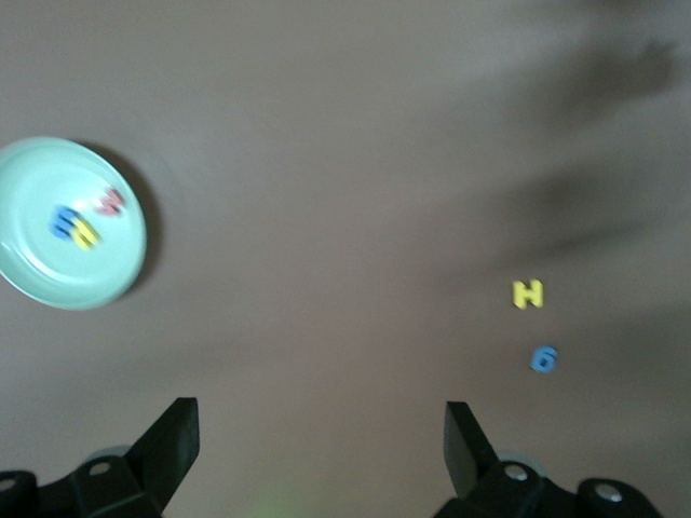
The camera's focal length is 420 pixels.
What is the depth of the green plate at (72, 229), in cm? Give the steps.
Real span ≈ 19.8 cm
Opposite edges: (72, 142), (72, 309)
Span in pixels = 309 - 142 = 167 px
Distance from the camera = focal length × real span / span in pixels = 420 × 19.8 / 167 = 49.8 cm
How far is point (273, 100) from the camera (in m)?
0.474
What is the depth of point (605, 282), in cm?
51.0
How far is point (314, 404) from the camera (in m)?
0.555
